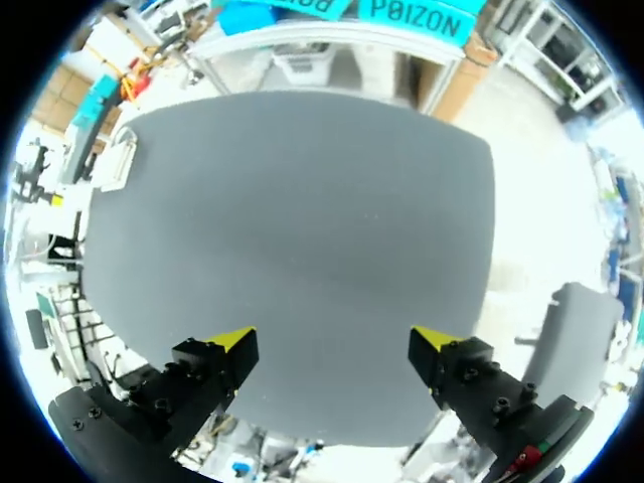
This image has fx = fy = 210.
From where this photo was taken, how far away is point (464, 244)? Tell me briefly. The z-distance from the camera to point (464, 244) is 316 millimeters.
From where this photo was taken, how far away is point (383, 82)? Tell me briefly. The z-distance from the camera to point (383, 82) is 879 millimeters.
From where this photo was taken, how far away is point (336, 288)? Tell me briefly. The z-distance from the camera to point (336, 288) is 321 millimeters.
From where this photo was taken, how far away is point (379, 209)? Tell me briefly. The z-distance from the camera to point (379, 209) is 326 millimeters.
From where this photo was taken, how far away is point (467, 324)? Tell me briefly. The z-distance from the camera to point (467, 324) is 306 millimeters.
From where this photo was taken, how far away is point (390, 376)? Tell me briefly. The z-distance from the camera to point (390, 376) is 306 millimeters.
